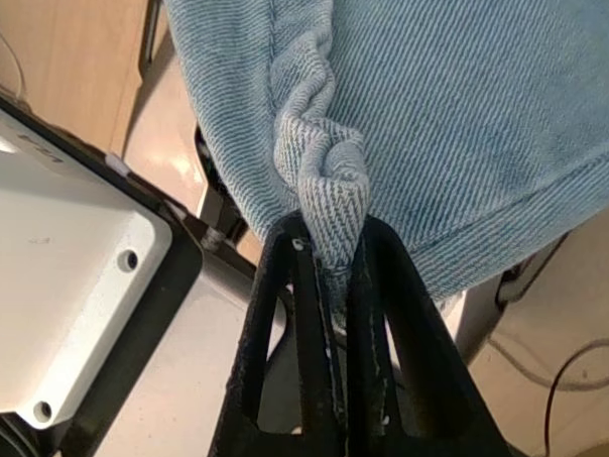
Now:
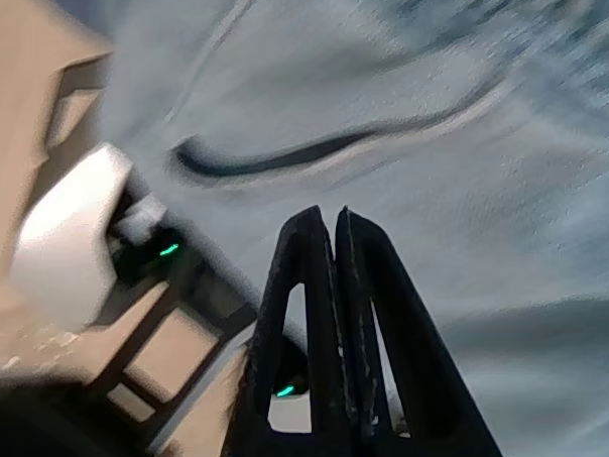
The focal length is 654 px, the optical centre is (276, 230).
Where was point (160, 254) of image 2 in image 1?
hidden
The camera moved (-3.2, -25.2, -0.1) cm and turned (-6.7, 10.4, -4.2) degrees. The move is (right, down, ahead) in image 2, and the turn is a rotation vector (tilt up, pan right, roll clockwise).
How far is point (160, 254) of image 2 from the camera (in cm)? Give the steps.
Match in image 1: hidden, so can't triangulate
Depth by eye ~ 89.1 cm
